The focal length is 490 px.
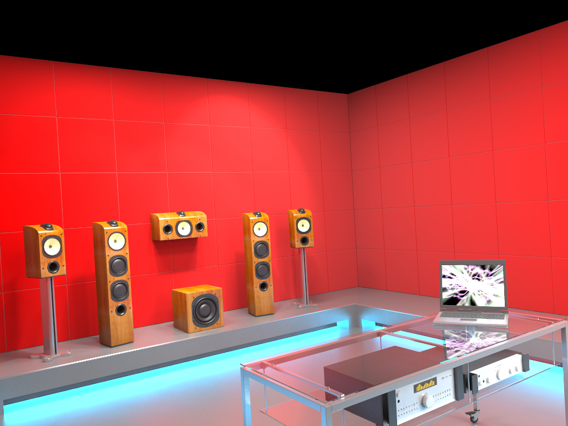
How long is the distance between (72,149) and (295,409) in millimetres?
3416

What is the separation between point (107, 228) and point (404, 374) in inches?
118

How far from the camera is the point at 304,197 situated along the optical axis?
5933 millimetres

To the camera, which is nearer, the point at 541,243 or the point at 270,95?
the point at 541,243

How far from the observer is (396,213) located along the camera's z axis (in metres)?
5.78

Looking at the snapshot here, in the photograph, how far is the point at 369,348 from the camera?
212cm

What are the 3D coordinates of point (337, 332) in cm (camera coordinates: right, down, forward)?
(56, 124, 510)

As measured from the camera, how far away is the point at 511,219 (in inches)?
181

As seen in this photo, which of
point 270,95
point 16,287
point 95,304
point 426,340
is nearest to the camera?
point 426,340

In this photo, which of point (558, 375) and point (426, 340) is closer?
point (426, 340)

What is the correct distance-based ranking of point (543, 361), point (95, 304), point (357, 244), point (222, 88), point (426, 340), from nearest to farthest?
point (426, 340)
point (543, 361)
point (95, 304)
point (222, 88)
point (357, 244)

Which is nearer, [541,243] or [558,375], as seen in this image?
[558,375]

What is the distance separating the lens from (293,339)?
4944 millimetres

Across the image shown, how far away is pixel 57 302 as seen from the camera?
435 centimetres

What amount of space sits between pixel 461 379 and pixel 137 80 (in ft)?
13.3

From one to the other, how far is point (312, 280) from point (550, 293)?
258cm

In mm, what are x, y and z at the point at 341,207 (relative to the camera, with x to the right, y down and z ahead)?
(738, -74, 6261)

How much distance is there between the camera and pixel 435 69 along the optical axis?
5227 mm

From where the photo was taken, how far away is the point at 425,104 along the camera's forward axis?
5.36 metres

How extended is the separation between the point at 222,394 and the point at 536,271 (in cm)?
297

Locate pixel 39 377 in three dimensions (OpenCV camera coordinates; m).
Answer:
(-1.76, 1.19, 3.54)

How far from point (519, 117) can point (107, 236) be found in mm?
3790

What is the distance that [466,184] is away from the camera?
4984 millimetres
